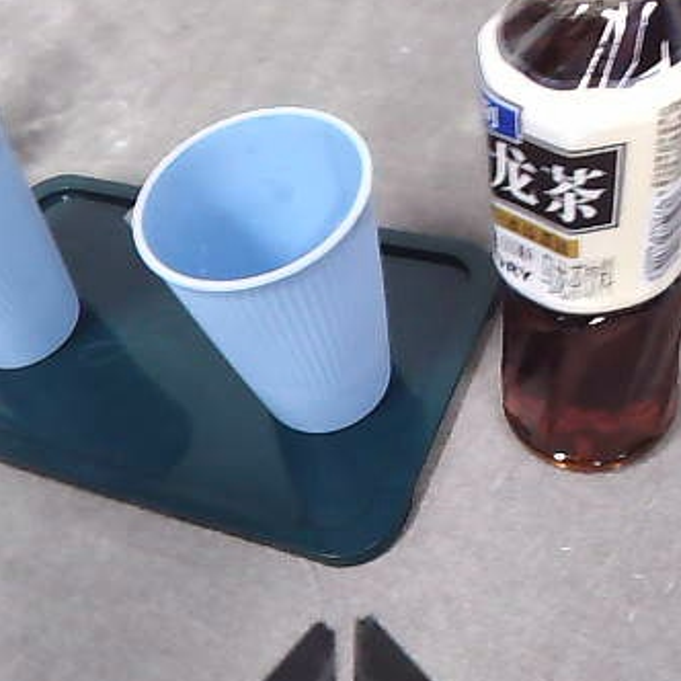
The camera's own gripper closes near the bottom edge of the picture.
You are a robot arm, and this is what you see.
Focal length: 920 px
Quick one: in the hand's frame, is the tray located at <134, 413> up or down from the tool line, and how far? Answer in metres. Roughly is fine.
Down by 0.07m
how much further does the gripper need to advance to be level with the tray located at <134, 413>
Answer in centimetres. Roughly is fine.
28cm
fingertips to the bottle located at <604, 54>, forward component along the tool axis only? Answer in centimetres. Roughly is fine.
13cm
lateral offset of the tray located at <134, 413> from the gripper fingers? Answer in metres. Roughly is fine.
Left by 0.09m
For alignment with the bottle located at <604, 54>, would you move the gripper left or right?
Right
